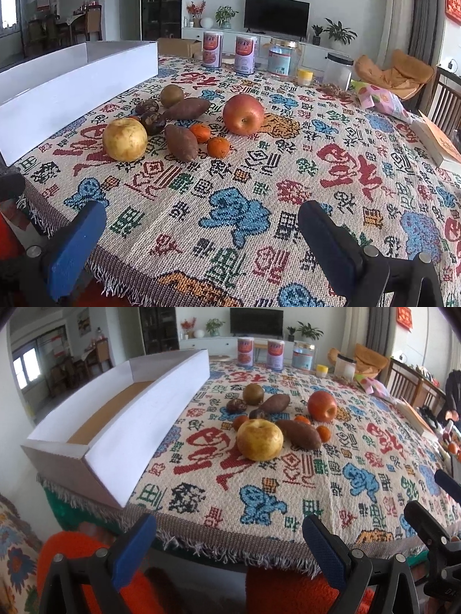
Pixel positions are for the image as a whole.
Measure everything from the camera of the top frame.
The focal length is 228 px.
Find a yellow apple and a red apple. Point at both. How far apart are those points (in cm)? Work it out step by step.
Yellow apple: at (124, 138), depth ~ 27.9 cm
Red apple: at (243, 114), depth ~ 34.1 cm
Offset across the image ~ 16.6 cm
Depth offset = 34.1 - 27.9 = 6.2 cm
Straight-line distance = sqrt(offset across the image**2 + depth offset**2) = sqrt(16.6**2 + 6.2**2) = 17.7 cm
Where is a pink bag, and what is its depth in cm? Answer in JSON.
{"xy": [382, 101], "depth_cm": 47.7}
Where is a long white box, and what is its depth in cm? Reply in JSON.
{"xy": [64, 108], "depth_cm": 36.9}
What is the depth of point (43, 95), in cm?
31.5
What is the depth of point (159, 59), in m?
0.820
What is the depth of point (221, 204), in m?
0.247
